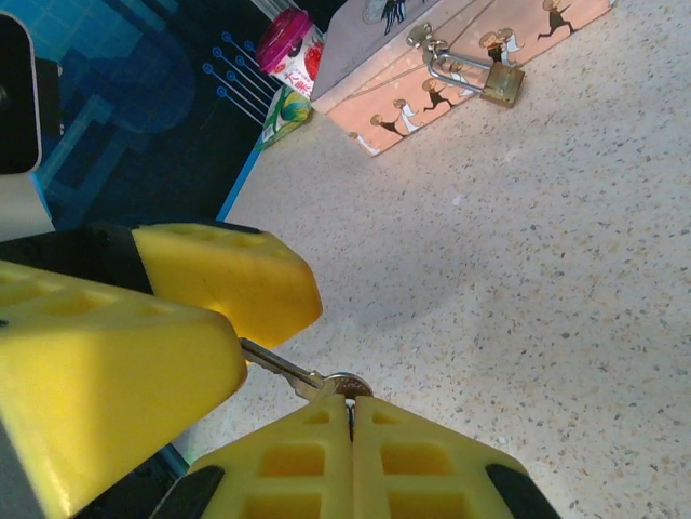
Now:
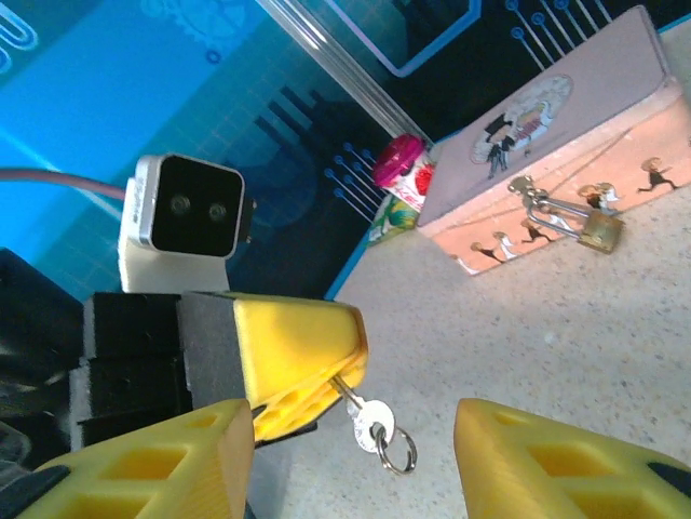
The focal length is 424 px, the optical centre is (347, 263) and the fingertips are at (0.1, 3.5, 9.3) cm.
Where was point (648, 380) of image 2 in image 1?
[556, 219]
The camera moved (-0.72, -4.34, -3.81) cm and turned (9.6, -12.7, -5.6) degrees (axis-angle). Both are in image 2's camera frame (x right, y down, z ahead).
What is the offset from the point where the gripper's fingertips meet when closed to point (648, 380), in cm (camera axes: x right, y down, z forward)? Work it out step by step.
In image 1: (556, 219)
Lens distortion: small
Corrected for the turn = (556, 219) rotated by (-9.6, 12.7, 5.6) degrees = (690, 318)
Parallax in y = 318 - 380 = -62 px
Pixels from centre = 318 - 263 = 55 px
Depth = (focal length * move down - pixels from centre * move ahead) / parallax = (424 * (-4.34) - 55 * (-3.81)) / (-62) = (-1840.16 - (-209.55)) / (-62) = -1630.61 / (-62) = 26.3 cm
Right of the camera ≈ 19.0 cm
Down from the camera ≈ 7.3 cm
From the fingertips = (right, down, depth) - fingertips = (19.0, 7.3, 26.3) - (0.1, 3.5, 9.3) = (18.9, 3.8, 17.0) cm
Between the fingers? no
